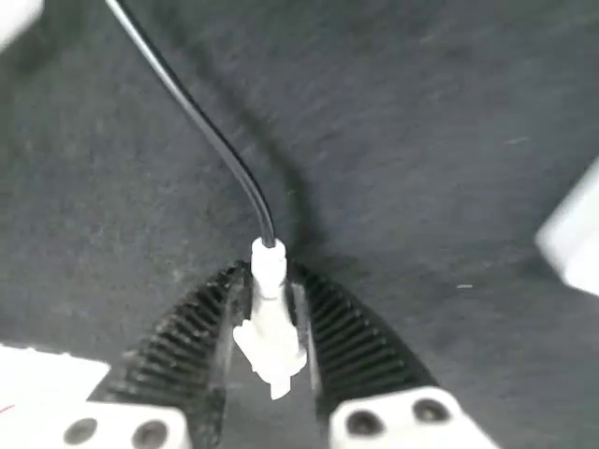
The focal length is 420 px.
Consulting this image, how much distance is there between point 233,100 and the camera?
0.103 metres

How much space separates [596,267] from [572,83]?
0.042m

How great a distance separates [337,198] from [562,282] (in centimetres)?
6.9

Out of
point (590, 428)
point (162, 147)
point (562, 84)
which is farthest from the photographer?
point (590, 428)

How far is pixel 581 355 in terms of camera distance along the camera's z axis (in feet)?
0.450

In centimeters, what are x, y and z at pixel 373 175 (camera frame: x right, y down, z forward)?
(2.1, -1.1, 10.9)

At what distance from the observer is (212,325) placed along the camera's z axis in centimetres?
10.0

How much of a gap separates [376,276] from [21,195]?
0.109m

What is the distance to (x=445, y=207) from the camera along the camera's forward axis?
0.112m

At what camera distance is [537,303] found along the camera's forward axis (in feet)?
0.417

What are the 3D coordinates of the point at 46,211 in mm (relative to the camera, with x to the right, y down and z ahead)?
(-76, -2, 130)

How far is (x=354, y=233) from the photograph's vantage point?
0.121m

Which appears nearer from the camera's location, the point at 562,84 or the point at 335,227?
the point at 562,84

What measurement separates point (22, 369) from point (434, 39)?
20.0 cm

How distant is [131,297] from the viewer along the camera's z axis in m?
0.148

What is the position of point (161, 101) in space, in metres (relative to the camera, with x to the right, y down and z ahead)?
(-0.033, -0.029, 0.105)

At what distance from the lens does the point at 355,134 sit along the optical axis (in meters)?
0.104

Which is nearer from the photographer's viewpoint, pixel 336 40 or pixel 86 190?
pixel 336 40

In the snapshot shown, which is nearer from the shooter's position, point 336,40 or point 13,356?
point 336,40

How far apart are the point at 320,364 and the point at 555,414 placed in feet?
0.388

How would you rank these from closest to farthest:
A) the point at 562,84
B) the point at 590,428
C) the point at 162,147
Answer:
the point at 562,84, the point at 162,147, the point at 590,428

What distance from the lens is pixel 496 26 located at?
0.087 m

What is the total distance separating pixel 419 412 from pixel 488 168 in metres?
0.060
